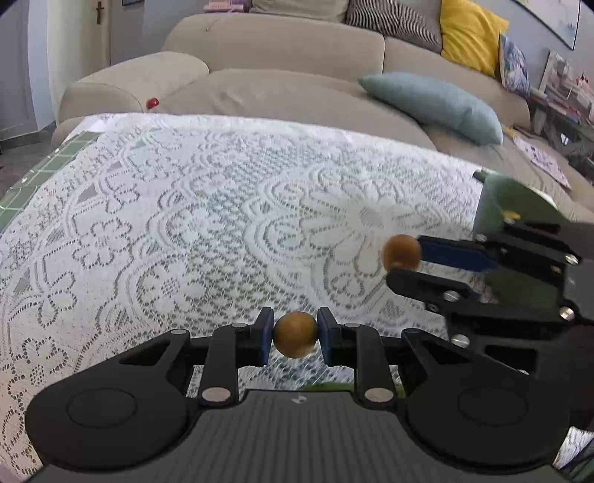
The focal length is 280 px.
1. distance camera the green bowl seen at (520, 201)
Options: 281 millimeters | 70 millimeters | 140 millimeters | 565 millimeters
281 millimeters
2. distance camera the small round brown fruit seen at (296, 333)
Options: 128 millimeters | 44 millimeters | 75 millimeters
128 millimeters
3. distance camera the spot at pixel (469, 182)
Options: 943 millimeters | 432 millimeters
432 millimeters
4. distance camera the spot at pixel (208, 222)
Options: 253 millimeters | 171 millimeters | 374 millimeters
253 millimeters
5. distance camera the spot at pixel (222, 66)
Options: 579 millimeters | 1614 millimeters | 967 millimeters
967 millimeters
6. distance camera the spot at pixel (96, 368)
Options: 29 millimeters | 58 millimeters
58 millimeters
